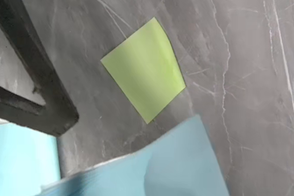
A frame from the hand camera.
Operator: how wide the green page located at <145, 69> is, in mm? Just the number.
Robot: 69
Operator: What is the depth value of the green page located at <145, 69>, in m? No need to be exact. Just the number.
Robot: 0.30
